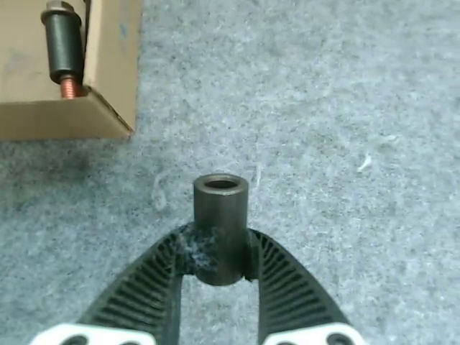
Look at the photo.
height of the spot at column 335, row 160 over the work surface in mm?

0 mm

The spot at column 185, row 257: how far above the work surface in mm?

59 mm

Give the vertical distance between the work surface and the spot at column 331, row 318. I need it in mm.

85 mm

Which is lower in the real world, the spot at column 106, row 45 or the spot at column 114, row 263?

The spot at column 114, row 263

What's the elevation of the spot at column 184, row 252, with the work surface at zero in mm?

59 mm

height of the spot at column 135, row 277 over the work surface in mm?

76 mm

